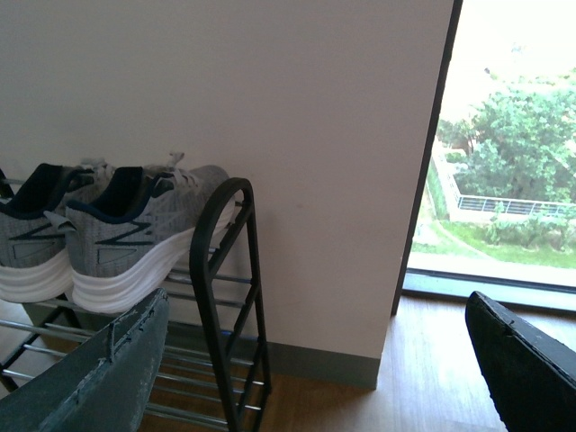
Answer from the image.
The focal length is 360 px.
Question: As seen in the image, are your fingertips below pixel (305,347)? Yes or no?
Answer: No.

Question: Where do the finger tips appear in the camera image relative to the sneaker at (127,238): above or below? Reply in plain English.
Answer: The finger tips appear below the sneaker at (127,238) in the camera image.

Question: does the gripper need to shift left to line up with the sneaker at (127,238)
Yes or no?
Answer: Yes

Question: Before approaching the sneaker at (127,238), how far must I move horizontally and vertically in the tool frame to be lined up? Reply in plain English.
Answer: In the gripper's own frame, pointing the fingers straight at the sneaker at (127,238) calls for a shift of 168 mm left and 123 mm down.

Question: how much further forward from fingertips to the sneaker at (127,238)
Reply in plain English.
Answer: The axial distance from the jaws to the sneaker at (127,238) is 221 mm.

